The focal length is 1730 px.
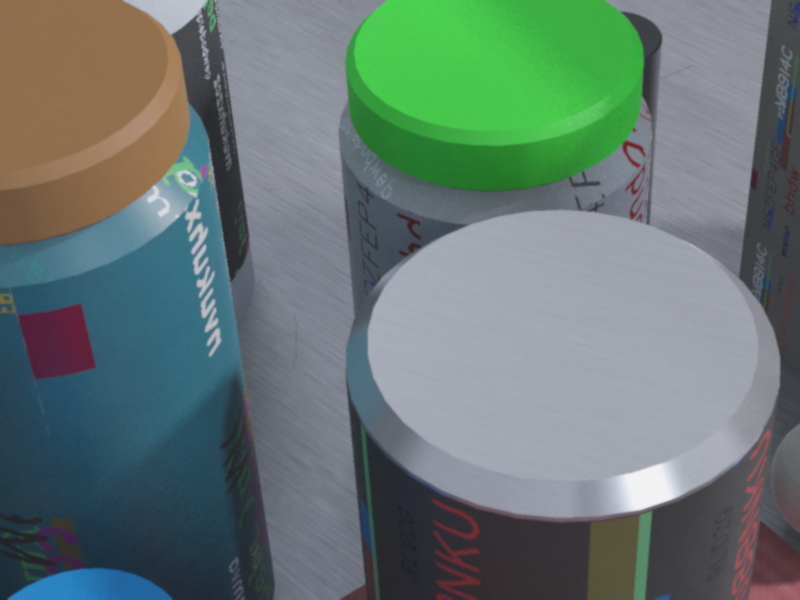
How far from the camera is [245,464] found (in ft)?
1.144

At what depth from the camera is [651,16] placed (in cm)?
55.9

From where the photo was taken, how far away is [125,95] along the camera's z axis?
0.286m

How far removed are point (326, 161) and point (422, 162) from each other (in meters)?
0.174

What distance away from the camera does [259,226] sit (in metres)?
0.491

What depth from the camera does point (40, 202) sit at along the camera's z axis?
0.275 meters

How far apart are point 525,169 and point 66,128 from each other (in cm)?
9.6

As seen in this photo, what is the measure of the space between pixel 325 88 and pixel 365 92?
19.6cm

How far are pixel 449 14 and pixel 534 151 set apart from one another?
0.045 meters

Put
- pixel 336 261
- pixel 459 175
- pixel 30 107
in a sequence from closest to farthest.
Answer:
pixel 30 107 < pixel 459 175 < pixel 336 261

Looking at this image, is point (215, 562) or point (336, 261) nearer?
point (215, 562)

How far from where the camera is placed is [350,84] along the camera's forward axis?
349mm

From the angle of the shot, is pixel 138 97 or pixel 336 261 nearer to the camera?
pixel 138 97

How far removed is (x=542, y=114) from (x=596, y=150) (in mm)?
14

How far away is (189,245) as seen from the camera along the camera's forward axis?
30.0 centimetres

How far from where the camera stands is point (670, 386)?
0.931 ft

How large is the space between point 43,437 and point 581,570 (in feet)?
0.323

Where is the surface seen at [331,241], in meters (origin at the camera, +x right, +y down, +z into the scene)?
(-0.019, -0.016, 0.485)

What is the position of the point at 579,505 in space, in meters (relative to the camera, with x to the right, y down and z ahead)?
(0.028, 0.032, 0.270)

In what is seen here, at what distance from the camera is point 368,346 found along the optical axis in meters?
0.294

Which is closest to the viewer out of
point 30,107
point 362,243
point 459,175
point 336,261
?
point 30,107

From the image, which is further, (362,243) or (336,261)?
(336,261)

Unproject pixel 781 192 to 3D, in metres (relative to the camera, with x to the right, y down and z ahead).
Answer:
(0.092, -0.026, 0.415)
